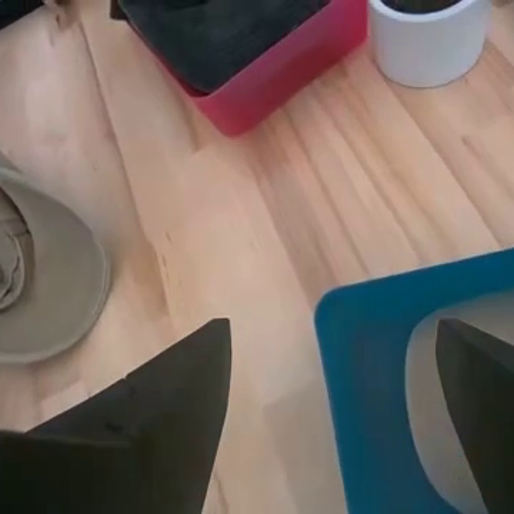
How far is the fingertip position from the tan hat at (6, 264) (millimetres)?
428 mm
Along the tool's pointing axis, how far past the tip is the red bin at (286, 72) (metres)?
0.340 m
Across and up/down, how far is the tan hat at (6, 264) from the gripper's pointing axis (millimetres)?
left: 282 mm, down: 100 mm
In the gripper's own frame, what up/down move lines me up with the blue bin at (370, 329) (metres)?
down: 0.108 m
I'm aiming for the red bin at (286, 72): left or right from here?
left
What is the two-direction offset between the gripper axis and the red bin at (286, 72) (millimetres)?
left: 19 mm, up: 68 mm
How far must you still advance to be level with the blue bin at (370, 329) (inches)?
7.9 in
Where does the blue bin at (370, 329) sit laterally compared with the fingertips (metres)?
right: 0.044 m
